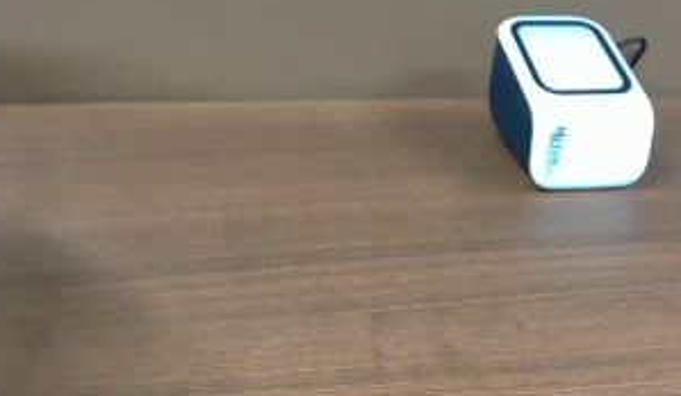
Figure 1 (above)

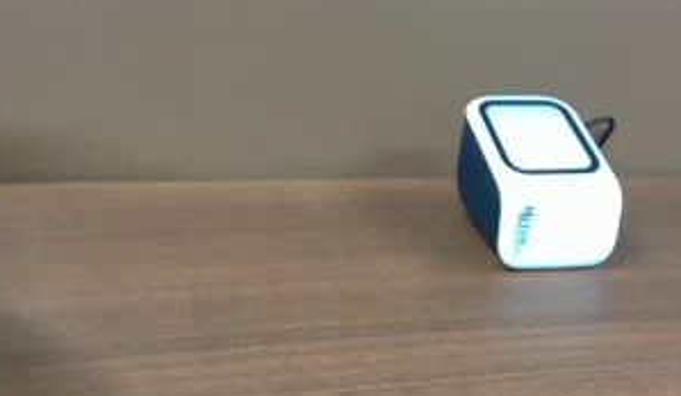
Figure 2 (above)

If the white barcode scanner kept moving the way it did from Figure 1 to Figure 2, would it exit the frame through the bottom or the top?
the bottom
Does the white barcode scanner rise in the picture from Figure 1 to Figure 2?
no
